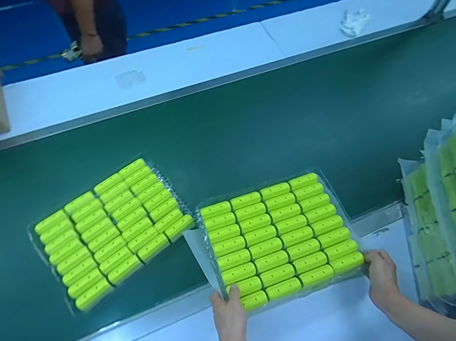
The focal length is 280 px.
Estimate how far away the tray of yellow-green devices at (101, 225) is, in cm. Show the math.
Opposite edges: (53, 272), (175, 193)
Actual size ~ 38.6 cm
Size in pixels = sqrt((175 - 53)**2 + (272 - 193)**2) = 145 px
Depth = focal length * actual size / size in pixels = 280 * 38.6 / 145 = 74.5 cm
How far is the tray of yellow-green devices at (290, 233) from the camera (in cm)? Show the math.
Opposite edges: (213, 260), (347, 216)
Actual size ~ 33.9 cm
Size in pixels = sqrt((347 - 213)**2 + (260 - 216)**2) = 141 px
Depth = focal length * actual size / size in pixels = 280 * 33.9 / 141 = 67.3 cm
